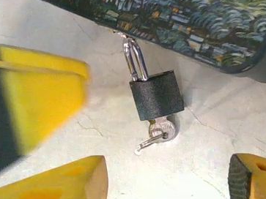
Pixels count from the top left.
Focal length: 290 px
(1) Forward distance along the tool axis, fingertips to the key located at column 165, row 129? Tell me briefly.
Solution: About 0.095 m, forward only.
(2) how far ahead of the gripper tips is the padlock located at column 156, row 94 along its axis
Tell me briefly.
Solution: 0.095 m more.
(3) Gripper aimed at the key located at column 165, row 129, within 0.04 m? Answer yes or no.
Solution: no
(4) Which side of the fingers is the padlock located at column 156, row 94 on, and how far over? Tell me briefly.
Solution: Around 0.007 m left.
